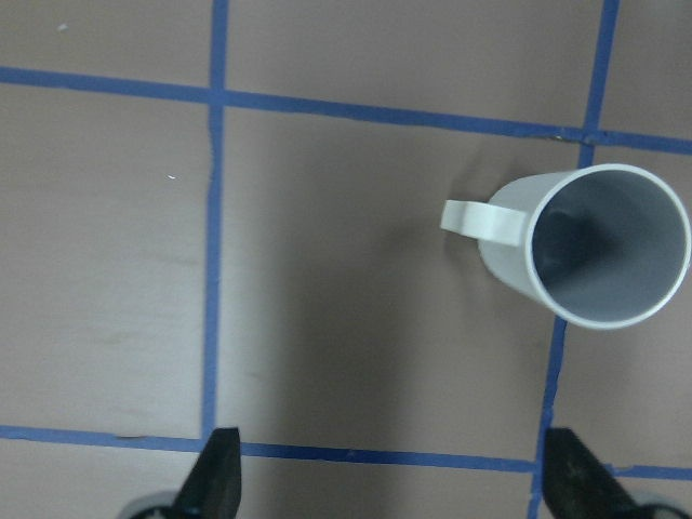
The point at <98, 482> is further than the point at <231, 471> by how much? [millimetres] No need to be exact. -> About 217 mm
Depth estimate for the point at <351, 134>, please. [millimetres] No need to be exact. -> About 326 mm
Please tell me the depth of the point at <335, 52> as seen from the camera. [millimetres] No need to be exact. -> About 318 mm
